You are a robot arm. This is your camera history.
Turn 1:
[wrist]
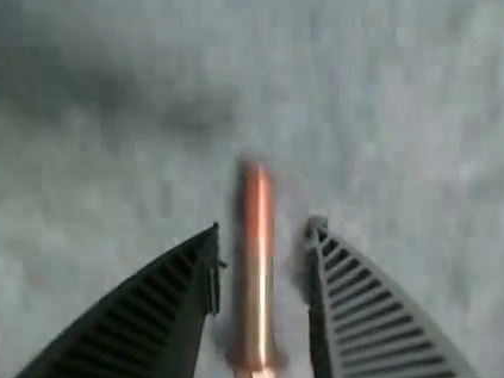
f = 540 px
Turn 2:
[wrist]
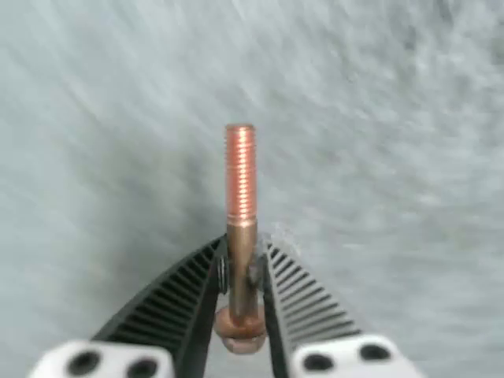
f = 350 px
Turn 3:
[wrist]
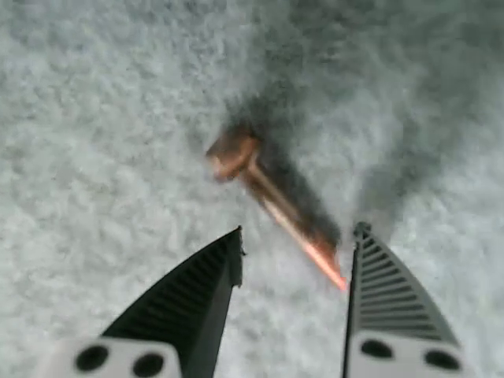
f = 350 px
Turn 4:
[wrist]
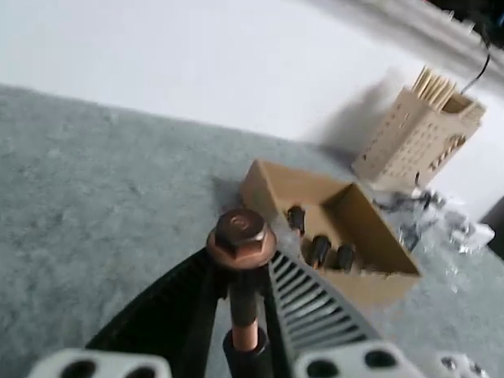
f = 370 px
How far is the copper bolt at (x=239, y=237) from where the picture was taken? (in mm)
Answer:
115mm
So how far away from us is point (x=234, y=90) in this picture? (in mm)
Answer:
525mm
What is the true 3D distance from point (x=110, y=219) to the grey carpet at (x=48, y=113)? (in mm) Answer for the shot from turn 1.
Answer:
38mm
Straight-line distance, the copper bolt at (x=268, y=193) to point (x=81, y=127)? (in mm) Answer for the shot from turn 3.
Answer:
70mm
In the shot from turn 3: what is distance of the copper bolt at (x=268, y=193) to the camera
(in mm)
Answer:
130mm
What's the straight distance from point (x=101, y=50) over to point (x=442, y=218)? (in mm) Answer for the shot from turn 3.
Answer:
130mm
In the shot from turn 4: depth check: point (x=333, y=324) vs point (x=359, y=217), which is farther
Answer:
point (x=359, y=217)
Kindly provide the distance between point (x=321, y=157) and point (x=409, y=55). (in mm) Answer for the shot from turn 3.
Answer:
40mm
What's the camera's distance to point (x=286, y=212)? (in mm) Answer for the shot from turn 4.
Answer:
430mm
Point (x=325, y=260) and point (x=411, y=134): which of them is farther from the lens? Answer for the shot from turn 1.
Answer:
point (x=411, y=134)
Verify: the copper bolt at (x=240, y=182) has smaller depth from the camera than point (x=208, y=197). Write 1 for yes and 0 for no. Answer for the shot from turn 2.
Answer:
1
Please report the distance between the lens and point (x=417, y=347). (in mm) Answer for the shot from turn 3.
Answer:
71mm
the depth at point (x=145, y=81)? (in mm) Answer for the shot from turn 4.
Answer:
463mm
